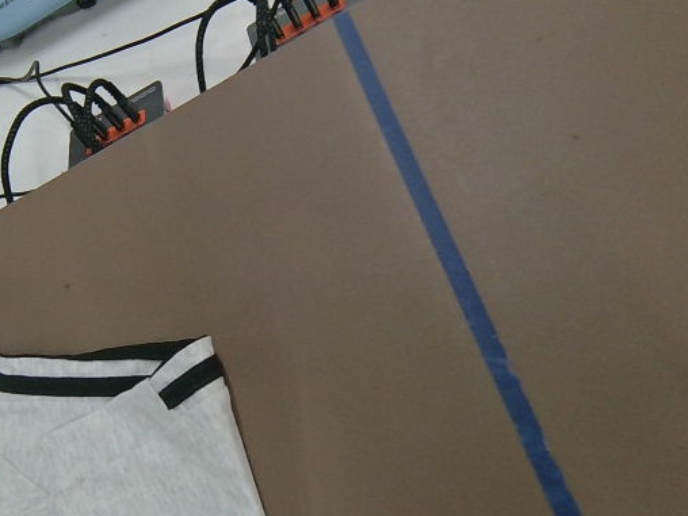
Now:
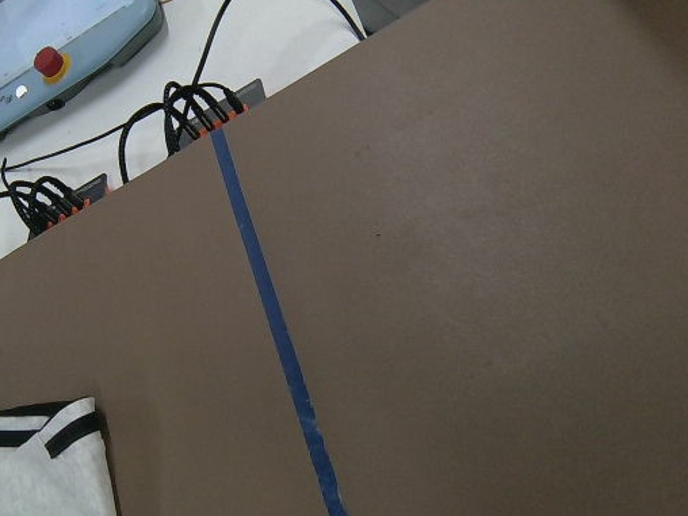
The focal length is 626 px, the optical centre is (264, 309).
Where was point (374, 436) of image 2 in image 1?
[590, 378]
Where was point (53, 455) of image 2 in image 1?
[171, 406]
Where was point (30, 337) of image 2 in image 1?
[109, 267]
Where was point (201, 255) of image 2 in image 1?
[332, 166]
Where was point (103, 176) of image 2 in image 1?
[158, 84]
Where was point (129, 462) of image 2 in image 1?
[259, 412]
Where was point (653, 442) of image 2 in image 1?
out of view
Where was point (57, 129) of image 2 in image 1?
[88, 31]
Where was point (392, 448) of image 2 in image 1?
[616, 392]
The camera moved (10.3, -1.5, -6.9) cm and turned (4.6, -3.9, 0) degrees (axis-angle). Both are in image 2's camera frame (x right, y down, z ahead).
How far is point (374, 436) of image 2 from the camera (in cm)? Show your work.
Match in image 1: (590, 378)
Lens distortion: small
Corrected for the turn = (590, 378) rotated by (-4.6, 3.9, 0) degrees = (651, 433)
Shift in x = 651 - 374 = 277 px
Pixels from centre = 651 - 264 = 387 px
Depth = (focal length · move right - pixels from centre · move ahead) / shift = (626 · 10.3 - 387 · (-6.9)) / 277 = (6447.8 - (-2670.3)) / 277 = 9118.1 / 277 = 32.9 cm
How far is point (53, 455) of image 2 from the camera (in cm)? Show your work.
Match in image 1: (171, 406)
Lens distortion: small
Corrected for the turn = (171, 406) rotated by (-4.6, 3.9, 0) degrees = (213, 457)
Shift in x = 213 - 53 = 160 px
Pixels from centre = 213 - 264 = -51 px
Depth = (focal length · move right - pixels from centre · move ahead) / shift = (626 · 10.3 - (-51) · (-6.9)) / 160 = (6447.8 - 351.9) / 160 = 6095.9 / 160 = 38.1 cm
